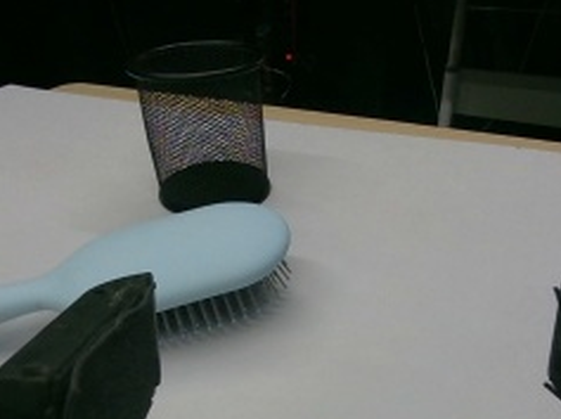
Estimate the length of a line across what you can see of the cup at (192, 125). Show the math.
Actual size: about 7.8 cm
Edge pixels: (145, 131), (262, 118)
Size in pixels = sqrt((262 - 145)^2 + (131 - 118)^2) = 118 px
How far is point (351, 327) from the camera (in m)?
0.265
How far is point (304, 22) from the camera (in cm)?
188.5
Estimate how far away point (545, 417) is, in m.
0.217
